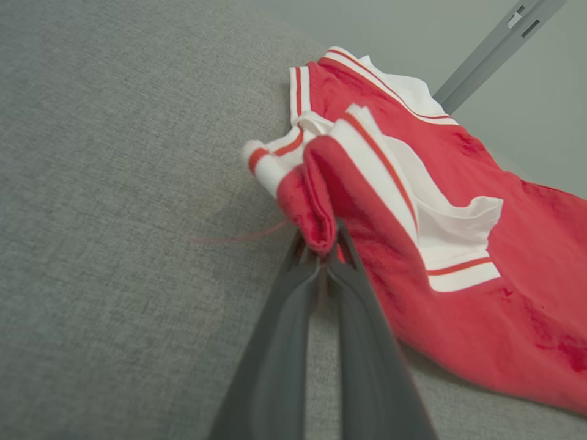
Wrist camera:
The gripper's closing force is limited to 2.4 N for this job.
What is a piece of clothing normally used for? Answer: Wearing on the body
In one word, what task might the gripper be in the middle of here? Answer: Folding
the depth at pixel (128,183) in centimeters? Answer: 12.3 cm.
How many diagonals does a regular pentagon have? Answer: A regular pentagon has five diagonals.
Which one is deeper in the image, the garment located at (471,244) or pixel (375,106)? Answer: Pixel (375,106).
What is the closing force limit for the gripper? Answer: 2.4 N
How far do you reckon pixel (537,393) is from pixel (305,213) in centimeters? Answer: 17.0 cm.
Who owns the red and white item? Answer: The photo can't show who owns it.
